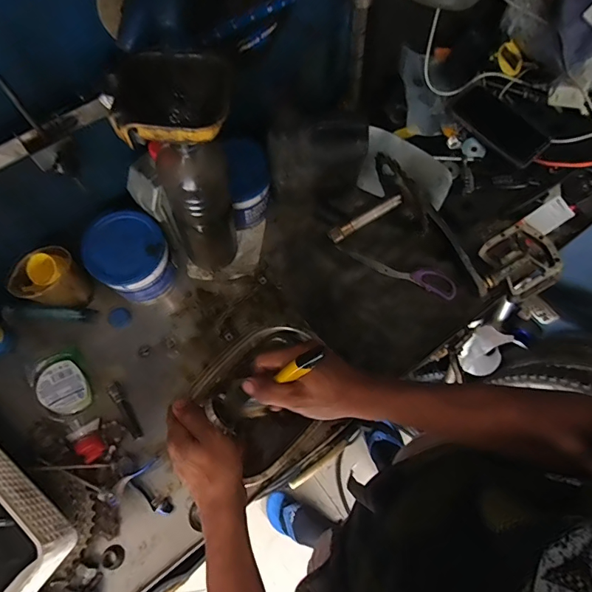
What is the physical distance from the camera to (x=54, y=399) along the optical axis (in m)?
0.535

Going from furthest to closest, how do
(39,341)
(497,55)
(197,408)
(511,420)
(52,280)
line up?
1. (497,55)
2. (39,341)
3. (52,280)
4. (197,408)
5. (511,420)

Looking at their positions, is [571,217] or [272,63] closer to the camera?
[272,63]

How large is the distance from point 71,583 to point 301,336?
40.0cm

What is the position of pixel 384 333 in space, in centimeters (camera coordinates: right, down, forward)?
(12.8, 5.4, 59.7)

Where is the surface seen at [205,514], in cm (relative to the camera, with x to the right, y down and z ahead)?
(-8.5, 20.6, 39.2)

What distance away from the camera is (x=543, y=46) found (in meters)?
0.659

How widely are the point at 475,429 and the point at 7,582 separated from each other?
0.537 m

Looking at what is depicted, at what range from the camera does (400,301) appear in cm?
62.3

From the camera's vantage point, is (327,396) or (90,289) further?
(90,289)

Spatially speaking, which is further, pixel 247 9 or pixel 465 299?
pixel 465 299

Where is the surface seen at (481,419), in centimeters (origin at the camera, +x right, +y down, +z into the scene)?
(18.2, 12.1, 40.1)

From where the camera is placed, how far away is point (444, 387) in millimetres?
434

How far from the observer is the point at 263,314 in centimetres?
62.2

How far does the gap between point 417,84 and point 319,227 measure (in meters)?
0.278

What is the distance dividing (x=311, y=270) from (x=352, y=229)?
0.088m

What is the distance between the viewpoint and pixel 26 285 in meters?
0.553

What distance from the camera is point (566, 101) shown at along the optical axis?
2.147 ft

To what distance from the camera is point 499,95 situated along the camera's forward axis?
2.279 feet

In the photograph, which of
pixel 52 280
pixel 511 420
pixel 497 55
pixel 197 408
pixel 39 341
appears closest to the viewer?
pixel 511 420

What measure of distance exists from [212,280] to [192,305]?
0.048 metres

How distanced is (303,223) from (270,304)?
0.141 m

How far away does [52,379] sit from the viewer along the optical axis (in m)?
0.544
